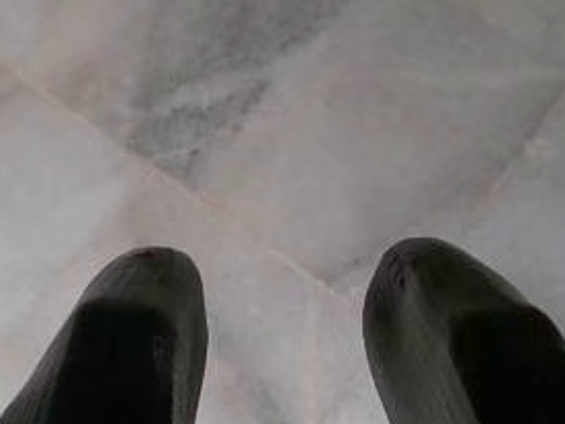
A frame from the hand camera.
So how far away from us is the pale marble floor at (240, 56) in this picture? Around 29.2 inches
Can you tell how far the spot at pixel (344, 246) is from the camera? Around 27.8 inches
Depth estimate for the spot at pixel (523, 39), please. Around 27.2 inches
